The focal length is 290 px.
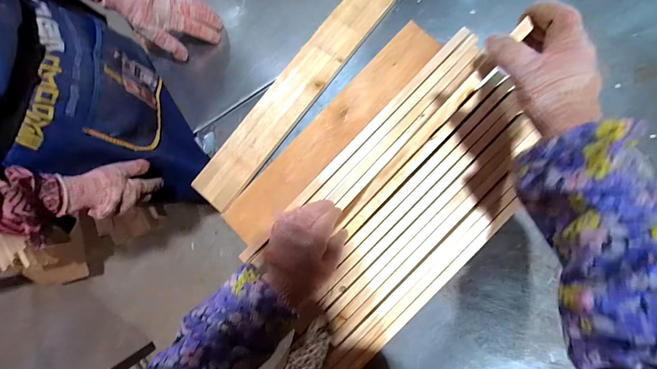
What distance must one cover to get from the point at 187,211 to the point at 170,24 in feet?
2.762

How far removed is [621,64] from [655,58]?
55 millimetres

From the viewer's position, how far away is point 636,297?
0.239 m

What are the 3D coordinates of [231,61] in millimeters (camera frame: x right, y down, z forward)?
(-191, -242, 572)

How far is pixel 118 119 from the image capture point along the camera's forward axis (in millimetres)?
483

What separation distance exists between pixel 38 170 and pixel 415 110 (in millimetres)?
551

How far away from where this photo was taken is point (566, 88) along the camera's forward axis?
27.5cm

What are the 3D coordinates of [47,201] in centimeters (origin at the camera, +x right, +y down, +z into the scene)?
(-38.7, 2.4, 40.1)

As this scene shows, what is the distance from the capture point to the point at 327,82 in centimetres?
51.0

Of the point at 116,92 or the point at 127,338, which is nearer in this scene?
the point at 116,92

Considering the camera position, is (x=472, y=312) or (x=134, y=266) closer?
(x=472, y=312)

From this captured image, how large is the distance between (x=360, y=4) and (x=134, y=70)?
425 mm

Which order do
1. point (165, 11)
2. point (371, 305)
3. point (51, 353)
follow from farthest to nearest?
point (51, 353)
point (165, 11)
point (371, 305)

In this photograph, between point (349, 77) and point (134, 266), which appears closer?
point (349, 77)

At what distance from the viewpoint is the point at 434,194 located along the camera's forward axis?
1.451ft

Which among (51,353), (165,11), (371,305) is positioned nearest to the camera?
(371,305)

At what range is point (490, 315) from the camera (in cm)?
49.3

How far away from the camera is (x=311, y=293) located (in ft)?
1.197

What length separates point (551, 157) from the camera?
0.970ft

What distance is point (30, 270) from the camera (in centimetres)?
107.2

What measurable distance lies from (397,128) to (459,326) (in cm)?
35.4

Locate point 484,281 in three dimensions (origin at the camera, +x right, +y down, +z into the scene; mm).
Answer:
(266, 165, 497)

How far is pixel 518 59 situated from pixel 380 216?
0.842 ft
